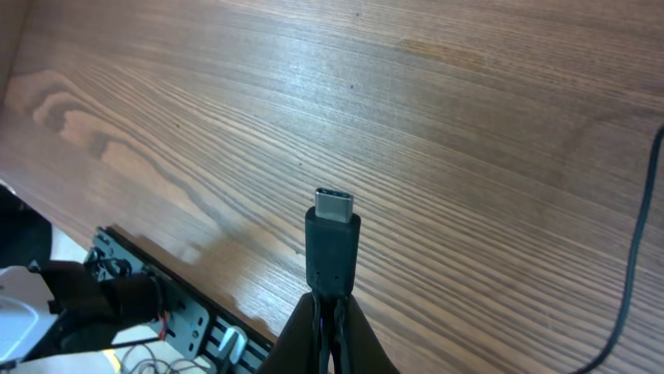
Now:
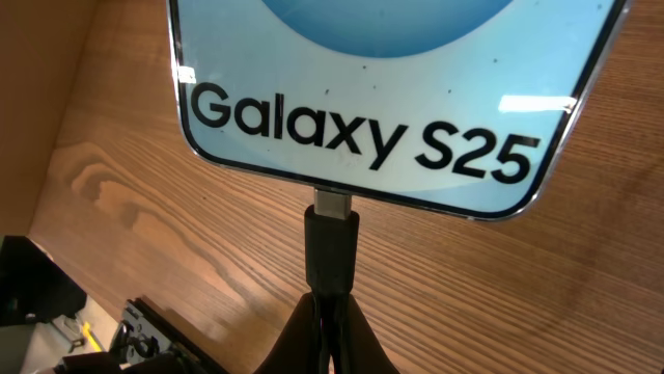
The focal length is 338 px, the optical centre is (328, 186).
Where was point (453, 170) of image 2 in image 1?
moved
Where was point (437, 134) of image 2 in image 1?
moved
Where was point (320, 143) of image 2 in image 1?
moved
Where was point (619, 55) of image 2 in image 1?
out of view
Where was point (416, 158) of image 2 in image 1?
moved
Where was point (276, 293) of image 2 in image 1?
[249, 215]
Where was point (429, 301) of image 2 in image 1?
[392, 216]
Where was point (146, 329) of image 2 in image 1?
[118, 253]
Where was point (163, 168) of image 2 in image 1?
[134, 96]
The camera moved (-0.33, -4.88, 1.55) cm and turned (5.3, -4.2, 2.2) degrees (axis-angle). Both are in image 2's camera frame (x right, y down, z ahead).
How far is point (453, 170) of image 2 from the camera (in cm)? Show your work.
Match in image 1: it moved, so can't triangulate
Depth by eye: about 5.7 cm
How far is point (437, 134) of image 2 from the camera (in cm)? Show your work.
Match in image 1: it moved, so can't triangulate
Depth by eye: about 5.5 cm
